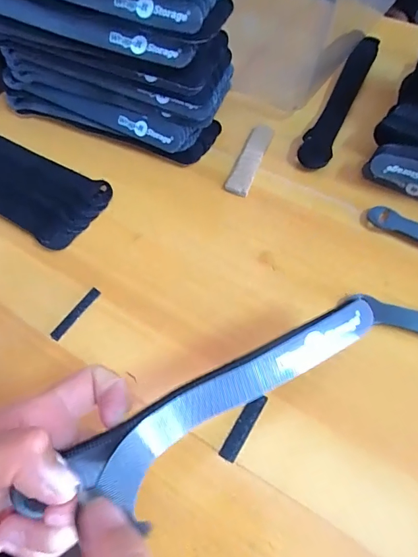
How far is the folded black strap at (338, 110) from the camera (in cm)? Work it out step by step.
Endpoints: (366, 36), (307, 169)
True size ~ 14.6 cm
Apparent size = sqrt((366 - 307)**2 + (169 - 36)**2) = 145 px
Focal length ~ 400 px
Distance from the camera = focal length * true size / apparent size = 400 * 14.6 / 145 = 40.3 cm
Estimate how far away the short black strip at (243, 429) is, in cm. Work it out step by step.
Endpoints: (263, 396), (227, 461)
True size ~ 4.8 cm
Apparent size = sqrt((263 - 227)**2 + (461 - 396)**2) = 74 px
Distance from the camera = focal length * true size / apparent size = 400 * 4.8 / 74 = 25.9 cm
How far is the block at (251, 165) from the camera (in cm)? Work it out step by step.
Endpoints: (267, 126), (233, 194)
True size ~ 7.1 cm
Apparent size = sqrt((267 - 233)**2 + (194 - 126)**2) = 76 px
Distance from the camera = focal length * true size / apparent size = 400 * 7.1 / 76 = 37.4 cm
